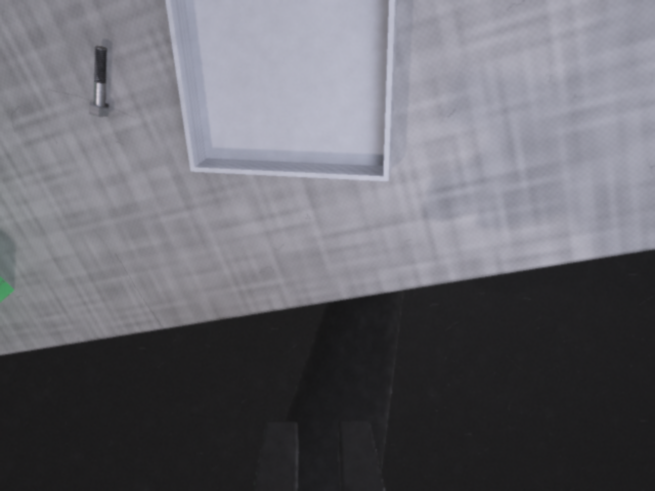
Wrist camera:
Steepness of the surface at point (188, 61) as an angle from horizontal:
89°
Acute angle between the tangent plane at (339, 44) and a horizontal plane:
0°
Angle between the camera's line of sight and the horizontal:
60°
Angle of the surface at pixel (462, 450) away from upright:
90°
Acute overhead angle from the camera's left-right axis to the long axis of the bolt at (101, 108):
76°
